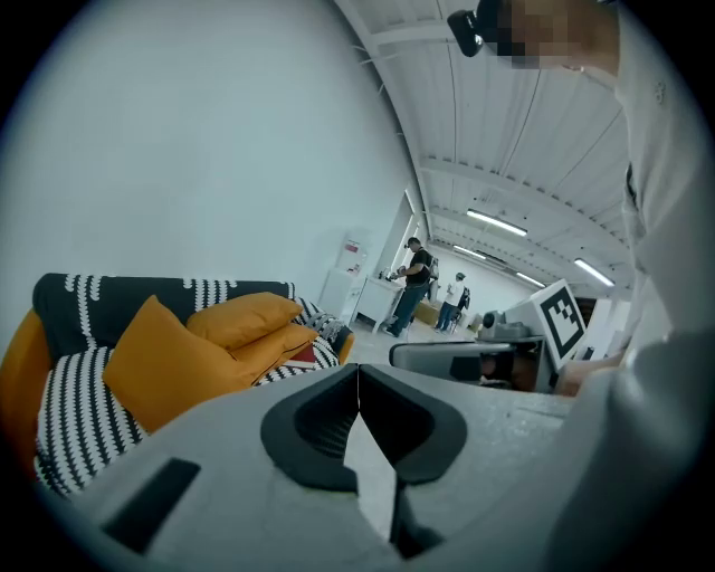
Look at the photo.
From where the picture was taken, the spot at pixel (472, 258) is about fourteen feet away.
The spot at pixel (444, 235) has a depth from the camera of fifteen feet.
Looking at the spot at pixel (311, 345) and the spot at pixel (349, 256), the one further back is the spot at pixel (349, 256).
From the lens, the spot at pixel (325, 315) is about four feet away.
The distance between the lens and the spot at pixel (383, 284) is eight feet.
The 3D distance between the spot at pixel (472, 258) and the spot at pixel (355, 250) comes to fourteen feet.
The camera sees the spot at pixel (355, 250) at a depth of five feet.
